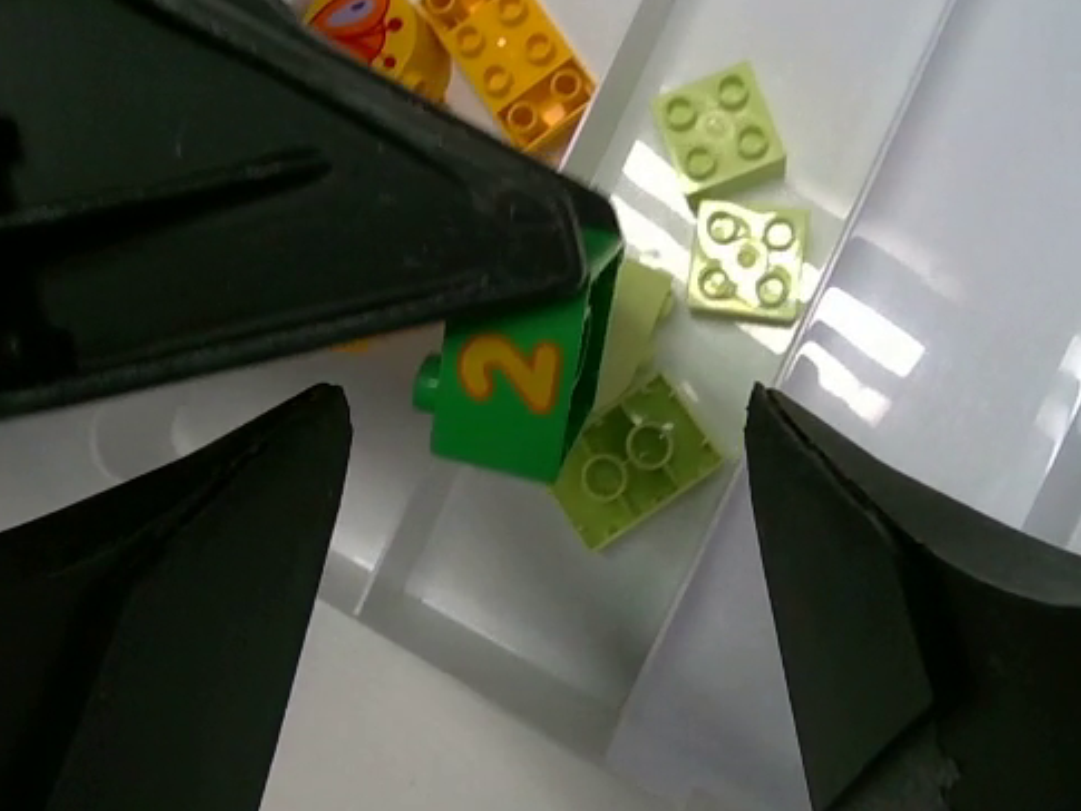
<question>If the image is read out row by row starting from the top, is the dark green lego located at (509, 388) reached before the square green lego located at (718, 130)?</question>
<answer>No.</answer>
<question>Does a push to the right in the image carry the square green lego located at (718, 130) away from or toward the rounded orange lego located at (362, 14)?</question>
<answer>Away from.</answer>
<question>Is the claim 'the rounded orange lego located at (362, 14) is nearer the camera than the dark green lego located at (509, 388)' true?</question>
<answer>No.</answer>
<question>If a robot mixed up left and right and fetched what it thought was the left one of the square green lego located at (718, 130) and the rounded orange lego located at (362, 14) in this image, which would it bring, the square green lego located at (718, 130) or the rounded orange lego located at (362, 14)?</question>
<answer>The square green lego.</answer>
<question>If I tell someone to run a cable straight from the camera to one object, which needs less cable, the dark green lego located at (509, 388) or the square green lego located at (718, 130)?</question>
<answer>The dark green lego.</answer>
